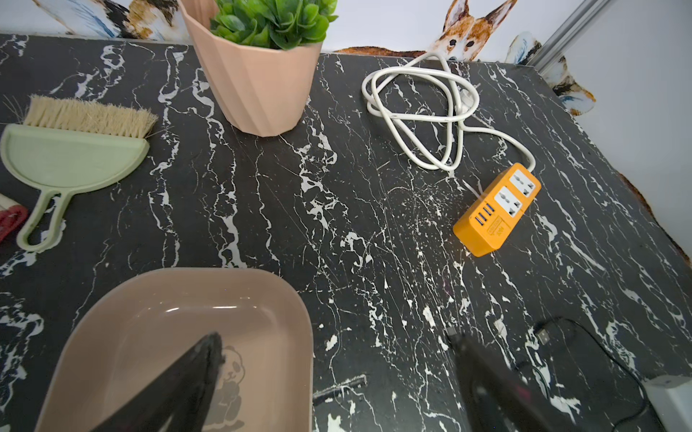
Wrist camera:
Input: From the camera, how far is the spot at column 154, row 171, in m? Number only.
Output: 0.265
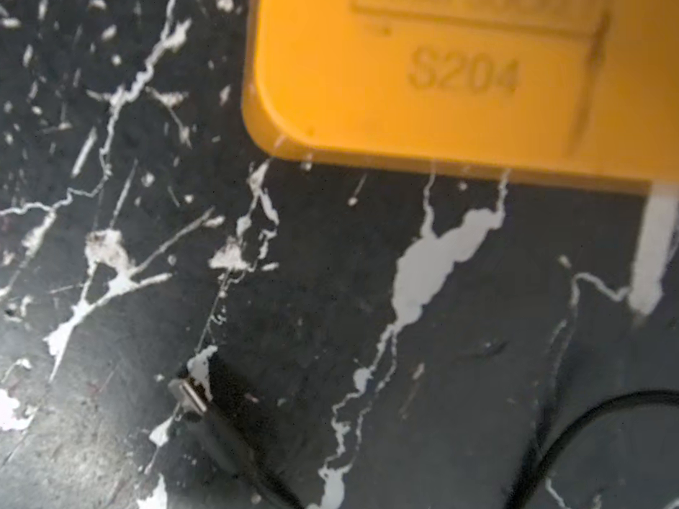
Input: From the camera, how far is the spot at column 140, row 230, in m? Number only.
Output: 0.093
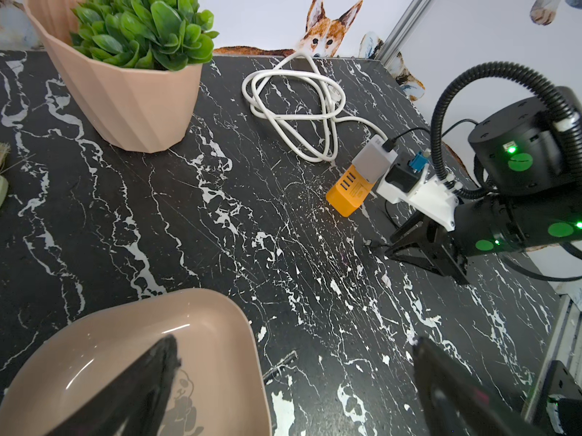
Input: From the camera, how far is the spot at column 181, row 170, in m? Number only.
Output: 0.312
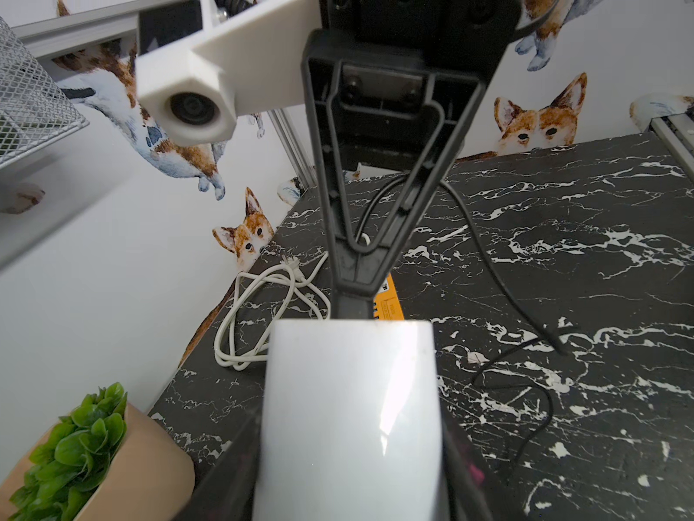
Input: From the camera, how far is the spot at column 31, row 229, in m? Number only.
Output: 0.372
